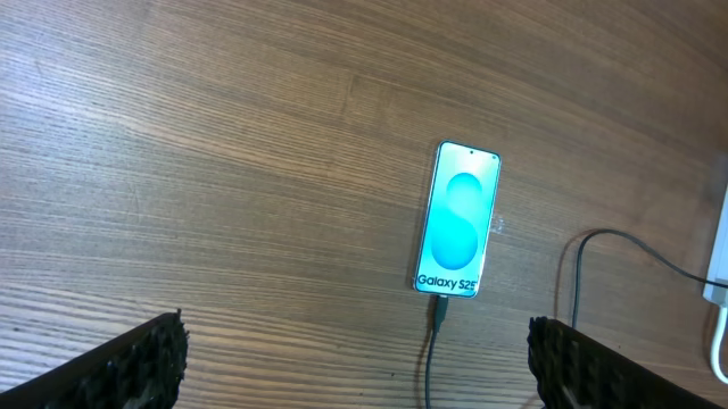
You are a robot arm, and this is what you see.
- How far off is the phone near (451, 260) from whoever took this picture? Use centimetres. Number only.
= 35.6
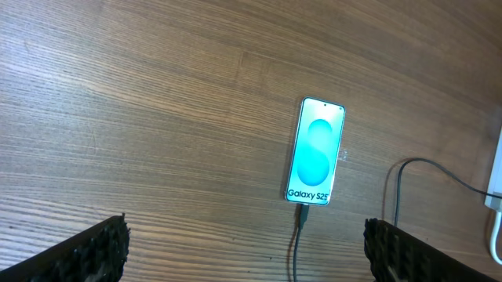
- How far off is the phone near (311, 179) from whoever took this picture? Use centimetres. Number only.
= 35.6
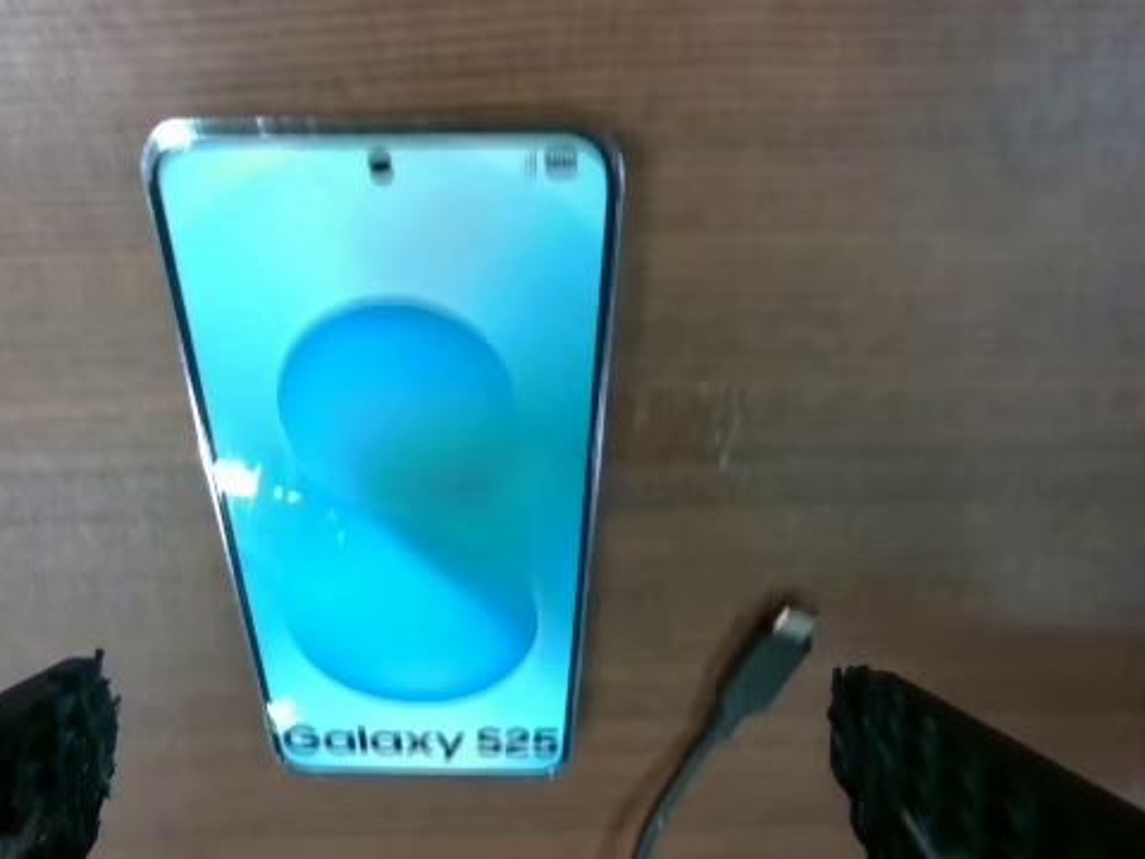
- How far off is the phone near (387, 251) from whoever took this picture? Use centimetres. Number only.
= 11.9
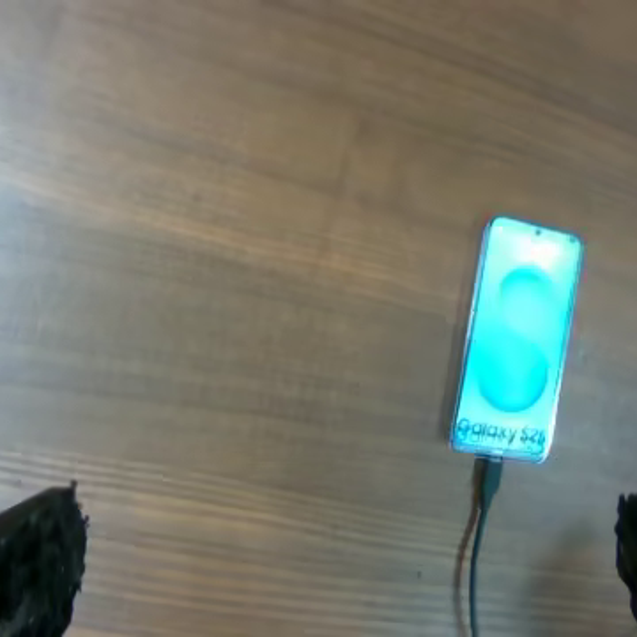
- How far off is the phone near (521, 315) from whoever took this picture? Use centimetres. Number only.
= 36.4
